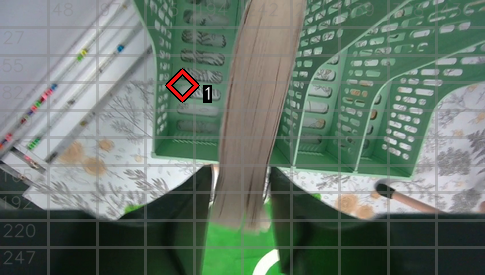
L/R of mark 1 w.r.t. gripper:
left
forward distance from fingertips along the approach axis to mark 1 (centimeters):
19.1
